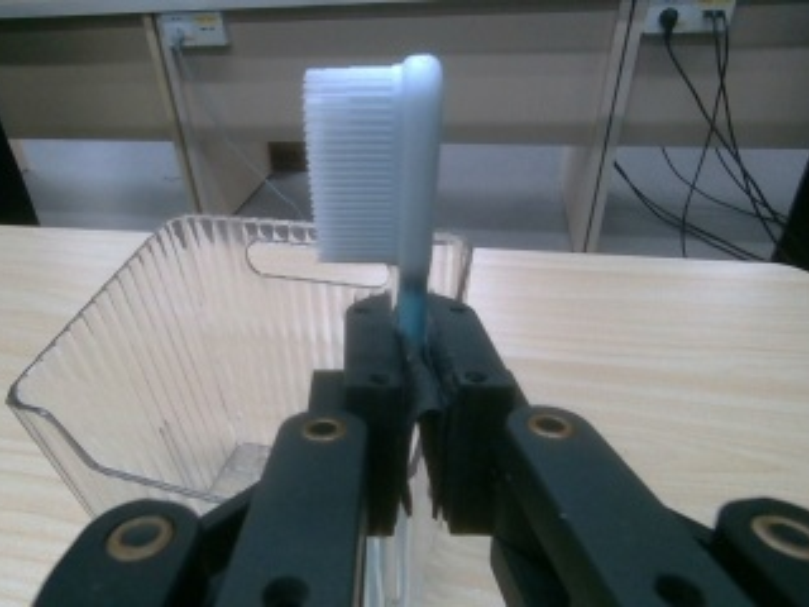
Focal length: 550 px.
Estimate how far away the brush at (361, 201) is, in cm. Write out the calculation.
Actual size: about 2.0 cm
Edge pixels: (312, 201), (431, 201)
Size in the image = 431 - 312 = 119 px
Depth = focal length * actual size / size in the image = 550 * 2.0 / 119 = 9.2 cm
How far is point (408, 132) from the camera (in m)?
0.084
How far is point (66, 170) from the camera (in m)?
2.406
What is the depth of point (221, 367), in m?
0.230
